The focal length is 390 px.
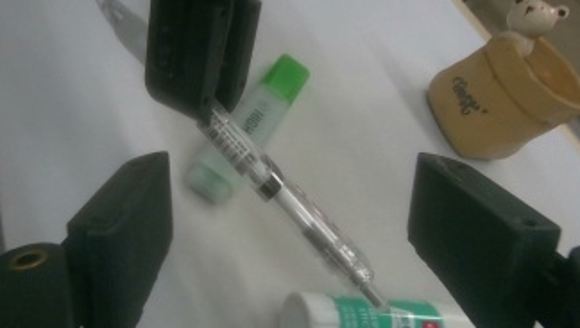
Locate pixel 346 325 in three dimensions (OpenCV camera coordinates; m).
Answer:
(0.022, 0.065, 0.161)

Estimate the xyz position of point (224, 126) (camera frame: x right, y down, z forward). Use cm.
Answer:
(-2.3, -1.3, 13.3)

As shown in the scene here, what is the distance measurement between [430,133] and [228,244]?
202 millimetres

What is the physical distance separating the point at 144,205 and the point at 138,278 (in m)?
0.014

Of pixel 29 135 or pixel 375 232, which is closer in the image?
pixel 29 135

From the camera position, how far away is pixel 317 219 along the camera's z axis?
0.135 meters

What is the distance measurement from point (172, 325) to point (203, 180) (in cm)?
6.2

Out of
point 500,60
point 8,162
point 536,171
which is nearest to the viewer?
point 8,162

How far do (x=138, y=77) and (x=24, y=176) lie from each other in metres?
0.078

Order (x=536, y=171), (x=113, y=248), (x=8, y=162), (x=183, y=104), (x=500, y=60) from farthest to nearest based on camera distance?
(x=536, y=171) → (x=500, y=60) → (x=8, y=162) → (x=183, y=104) → (x=113, y=248)

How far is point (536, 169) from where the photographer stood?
370 millimetres

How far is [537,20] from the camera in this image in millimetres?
270

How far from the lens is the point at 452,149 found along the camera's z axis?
317 mm

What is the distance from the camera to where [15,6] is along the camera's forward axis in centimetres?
18.3

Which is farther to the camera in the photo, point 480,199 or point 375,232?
point 375,232

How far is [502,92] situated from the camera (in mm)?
280

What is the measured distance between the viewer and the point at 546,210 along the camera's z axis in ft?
1.116

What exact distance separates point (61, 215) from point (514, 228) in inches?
6.00

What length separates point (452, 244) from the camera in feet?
0.292

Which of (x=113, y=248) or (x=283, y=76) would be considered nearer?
(x=113, y=248)

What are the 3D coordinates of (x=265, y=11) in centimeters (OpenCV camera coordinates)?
(-1.9, -11.4, 28.8)

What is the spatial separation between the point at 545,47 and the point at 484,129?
85mm

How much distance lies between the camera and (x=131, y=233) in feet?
0.228
